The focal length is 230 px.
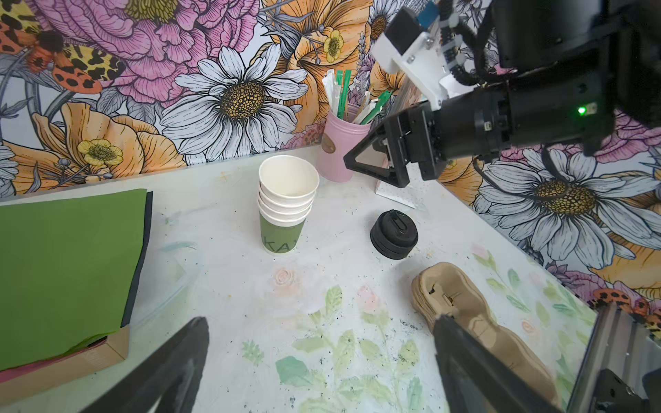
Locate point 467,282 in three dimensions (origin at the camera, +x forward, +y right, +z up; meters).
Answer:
(0.394, 0.246, -0.133)

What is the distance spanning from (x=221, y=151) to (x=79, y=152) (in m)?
0.25

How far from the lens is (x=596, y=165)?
20.06 inches

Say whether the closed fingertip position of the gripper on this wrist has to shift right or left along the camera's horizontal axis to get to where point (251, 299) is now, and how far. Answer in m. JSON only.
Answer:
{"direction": "left", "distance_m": 0.110}

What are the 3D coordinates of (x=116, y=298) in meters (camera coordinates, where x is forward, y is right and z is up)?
(0.265, -0.236, -0.107)

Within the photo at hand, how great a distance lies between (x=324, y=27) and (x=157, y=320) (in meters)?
0.61

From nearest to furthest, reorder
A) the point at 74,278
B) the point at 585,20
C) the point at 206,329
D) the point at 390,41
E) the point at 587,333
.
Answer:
the point at 206,329 < the point at 585,20 < the point at 390,41 < the point at 74,278 < the point at 587,333

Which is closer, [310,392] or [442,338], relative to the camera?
[442,338]

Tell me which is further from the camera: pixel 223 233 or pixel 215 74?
pixel 215 74

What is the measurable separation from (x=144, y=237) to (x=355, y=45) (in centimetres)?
60.8

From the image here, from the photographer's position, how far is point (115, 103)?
0.41 m

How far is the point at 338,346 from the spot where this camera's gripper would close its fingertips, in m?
0.30

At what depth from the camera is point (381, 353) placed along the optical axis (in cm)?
35.3

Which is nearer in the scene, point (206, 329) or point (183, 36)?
point (206, 329)

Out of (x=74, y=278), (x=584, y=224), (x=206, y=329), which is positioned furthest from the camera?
(x=584, y=224)

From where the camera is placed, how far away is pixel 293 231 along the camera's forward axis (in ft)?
1.23

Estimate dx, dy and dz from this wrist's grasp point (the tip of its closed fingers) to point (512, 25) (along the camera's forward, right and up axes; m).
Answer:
(0.065, 0.132, 0.162)

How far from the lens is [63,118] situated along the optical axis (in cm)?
38.7

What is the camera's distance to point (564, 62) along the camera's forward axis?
0.17m

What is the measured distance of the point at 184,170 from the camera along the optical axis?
1.705 feet

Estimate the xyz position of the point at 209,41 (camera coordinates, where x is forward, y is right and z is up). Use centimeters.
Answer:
(43.1, -20.9, 27.3)

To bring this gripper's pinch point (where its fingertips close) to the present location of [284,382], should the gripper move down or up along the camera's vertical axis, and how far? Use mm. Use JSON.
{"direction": "down", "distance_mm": 173}

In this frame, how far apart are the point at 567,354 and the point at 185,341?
639mm

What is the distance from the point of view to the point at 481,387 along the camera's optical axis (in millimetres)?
74

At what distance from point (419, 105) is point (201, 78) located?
0.43 meters

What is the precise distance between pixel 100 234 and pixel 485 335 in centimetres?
56.0

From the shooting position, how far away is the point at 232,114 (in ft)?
1.77
